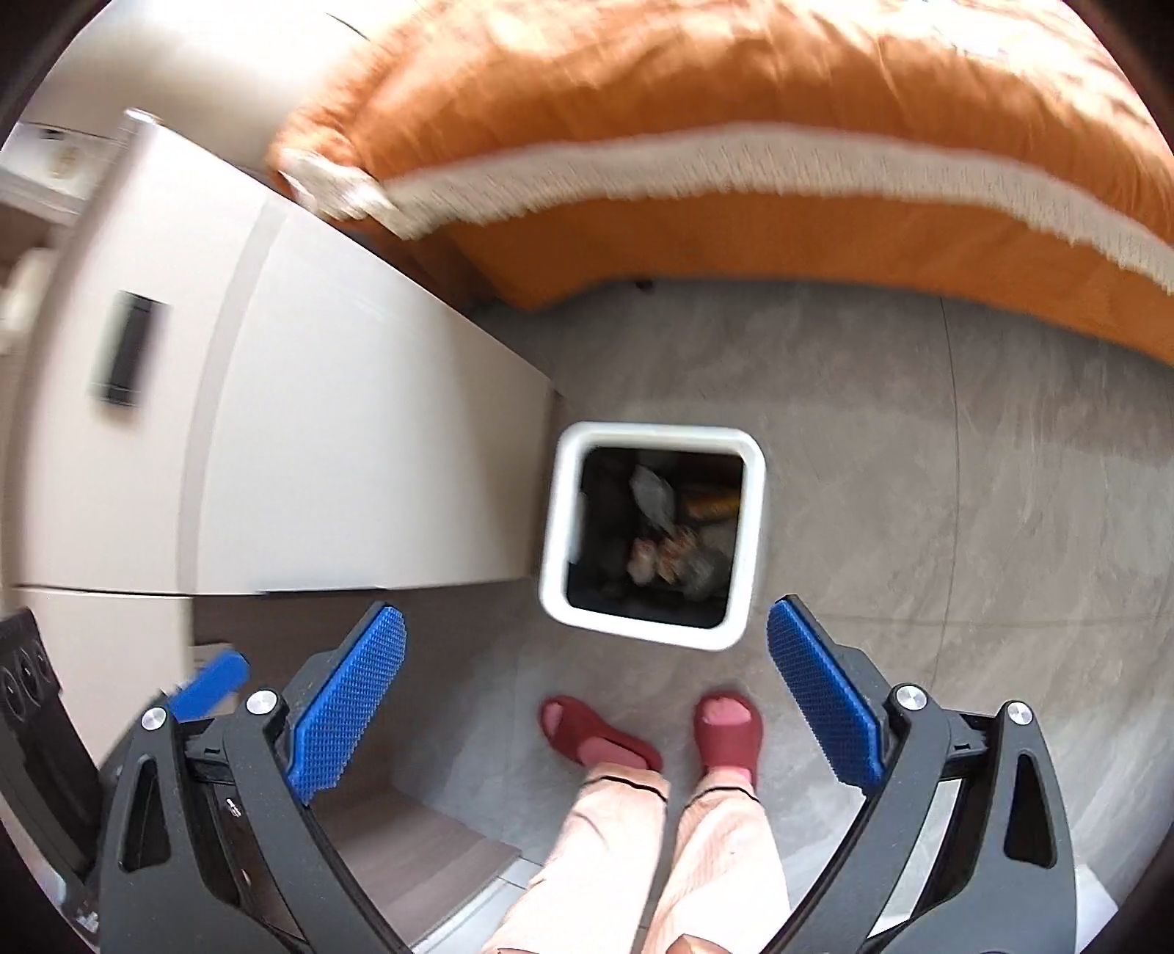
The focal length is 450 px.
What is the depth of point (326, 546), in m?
0.35
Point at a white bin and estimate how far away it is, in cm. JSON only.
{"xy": [588, 501], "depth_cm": 51.5}
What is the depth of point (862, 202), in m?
0.36
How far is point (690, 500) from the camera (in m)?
0.67
